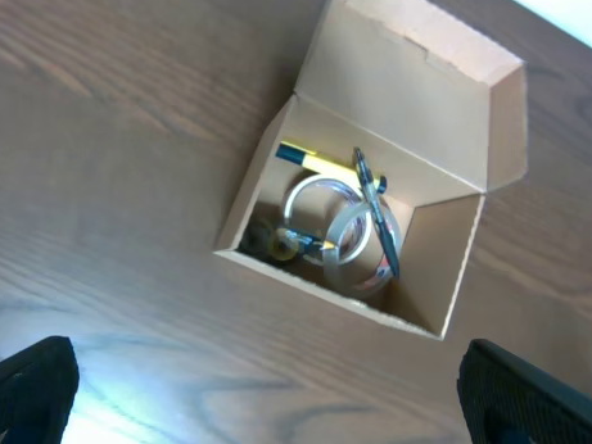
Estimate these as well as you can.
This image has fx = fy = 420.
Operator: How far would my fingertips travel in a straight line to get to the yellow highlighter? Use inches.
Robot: 12.5 inches.
